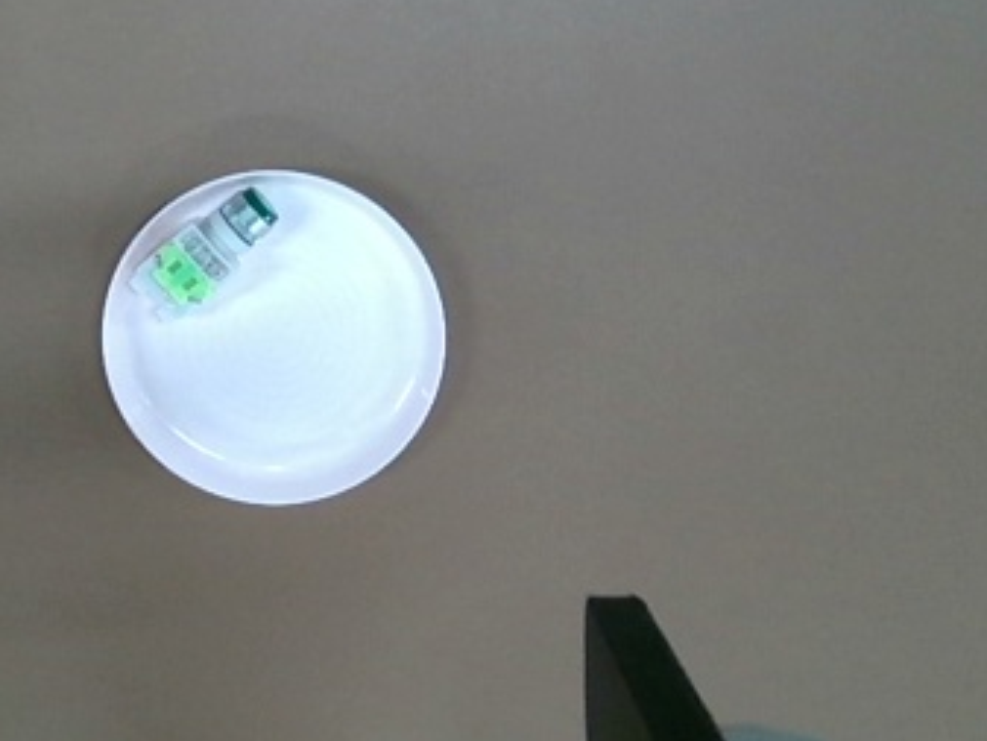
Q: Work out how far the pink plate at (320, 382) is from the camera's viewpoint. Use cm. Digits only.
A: 62.7
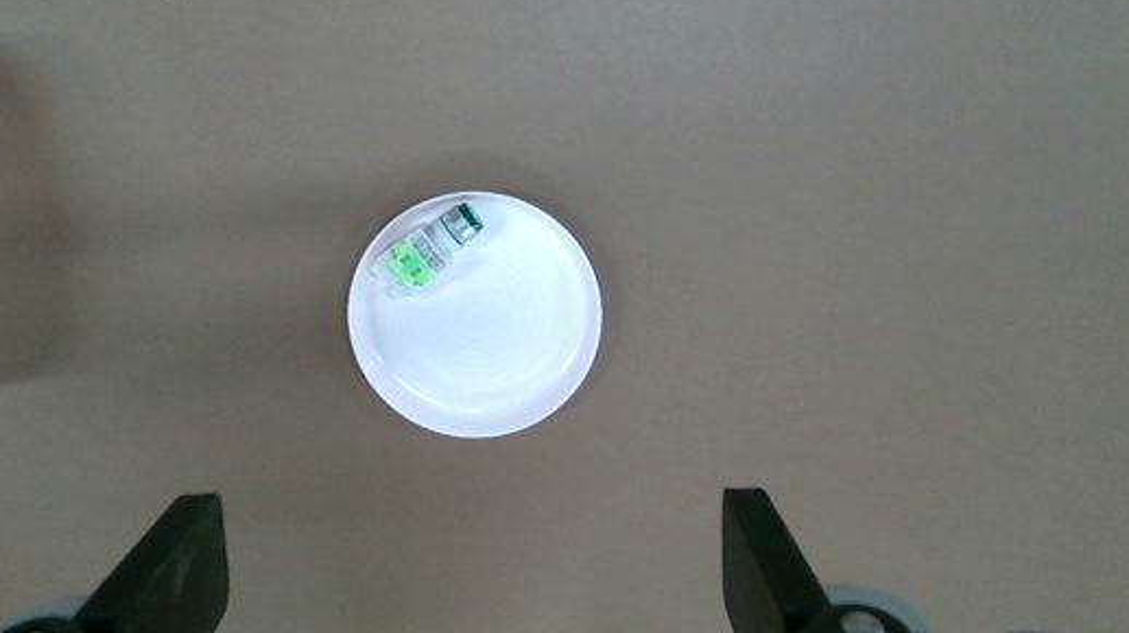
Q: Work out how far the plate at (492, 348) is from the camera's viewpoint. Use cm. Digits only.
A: 63.4
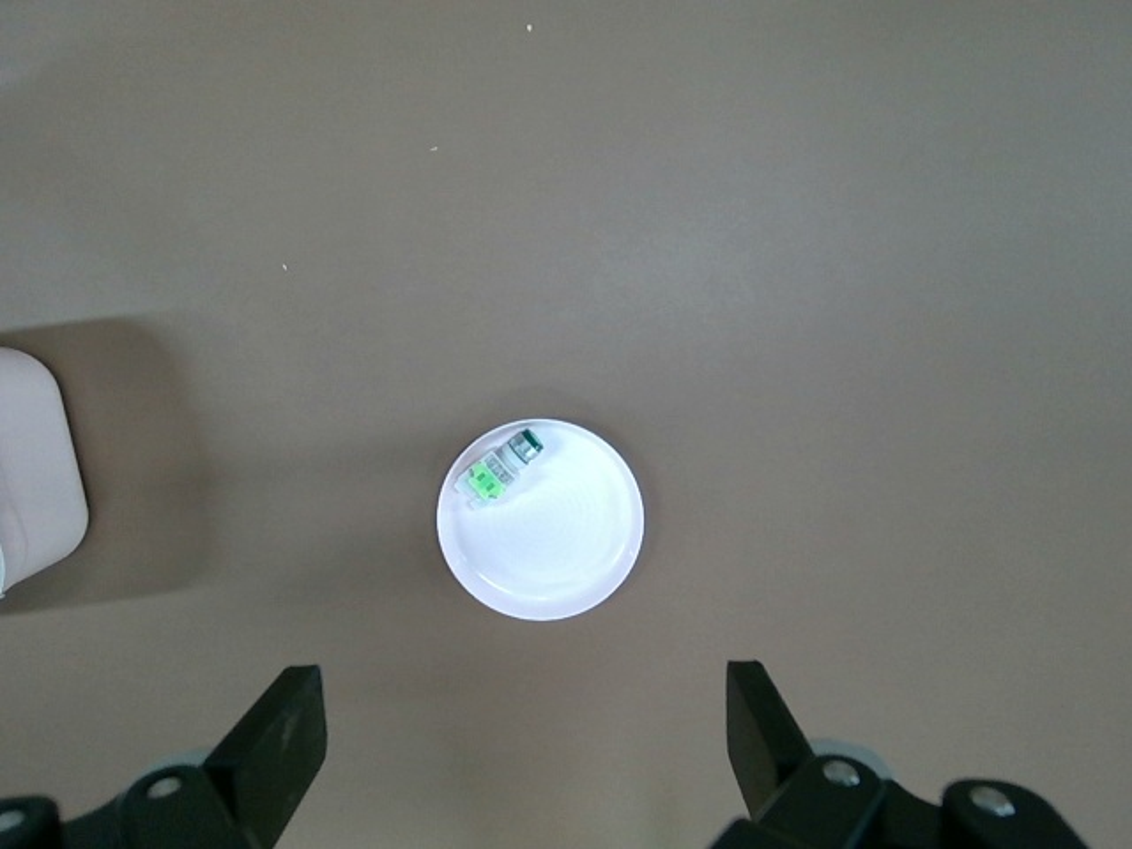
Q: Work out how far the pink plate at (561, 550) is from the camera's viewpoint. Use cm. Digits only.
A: 63.0
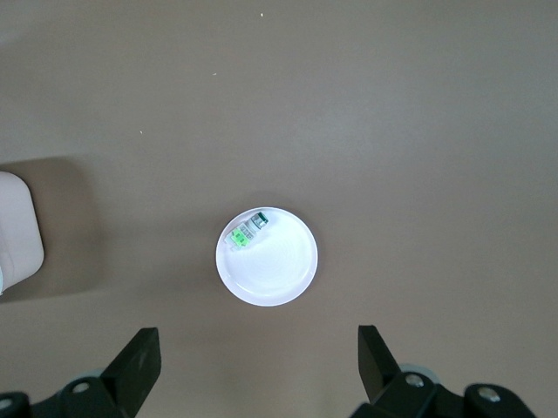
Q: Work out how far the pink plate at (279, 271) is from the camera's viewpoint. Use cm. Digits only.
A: 62.9
